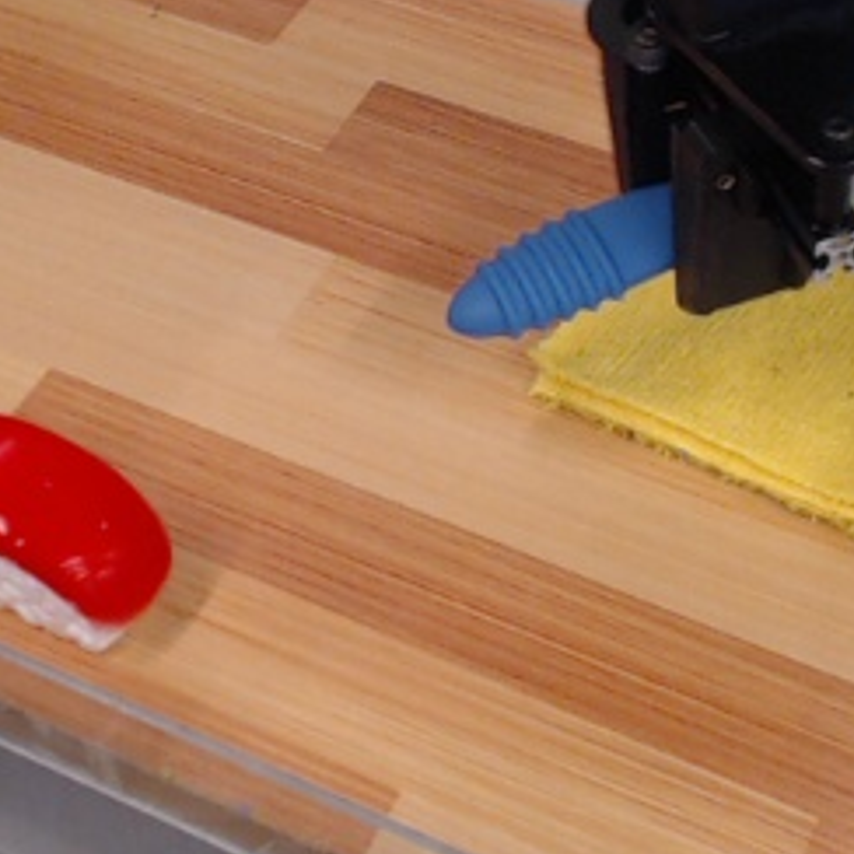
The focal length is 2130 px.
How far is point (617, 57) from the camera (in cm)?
41.8
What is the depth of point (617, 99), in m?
0.43
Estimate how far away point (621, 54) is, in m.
0.41
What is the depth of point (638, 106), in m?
0.42
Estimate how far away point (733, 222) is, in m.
0.39
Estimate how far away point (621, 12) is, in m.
0.41
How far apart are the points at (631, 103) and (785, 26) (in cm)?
4.8
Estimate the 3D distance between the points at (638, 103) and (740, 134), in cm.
4.3
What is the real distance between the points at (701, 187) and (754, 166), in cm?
1.2
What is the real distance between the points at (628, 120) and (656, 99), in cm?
0.7
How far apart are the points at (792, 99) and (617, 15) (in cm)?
5.7
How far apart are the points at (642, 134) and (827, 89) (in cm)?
6.6
